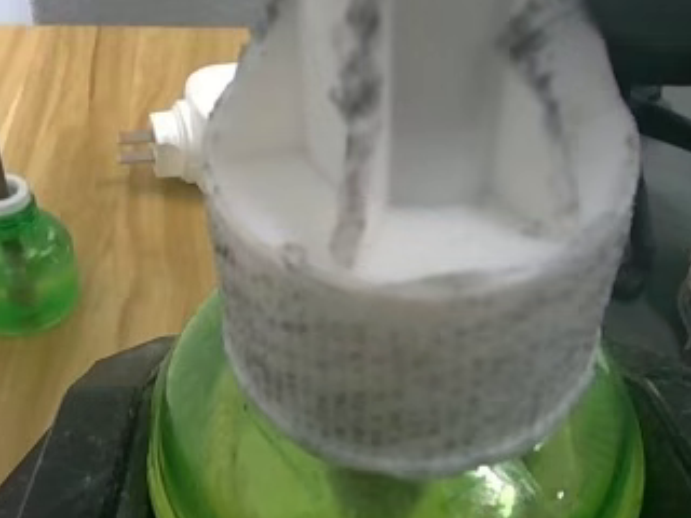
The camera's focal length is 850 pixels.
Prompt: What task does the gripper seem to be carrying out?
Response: It seems to be gripping or handling a green translucent object with a white top.

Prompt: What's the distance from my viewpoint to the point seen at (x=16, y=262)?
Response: 299 mm

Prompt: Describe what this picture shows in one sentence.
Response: A close-up of a worn white ribbed cap-like piece above a green translucent object between dark gripper fingers, with a white two-pronged plug-in device and a small bottle of green liquid on a wooden surface behind.

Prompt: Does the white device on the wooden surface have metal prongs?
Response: Yes, it does.

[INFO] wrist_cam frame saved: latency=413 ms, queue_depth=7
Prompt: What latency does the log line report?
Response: 413 ms

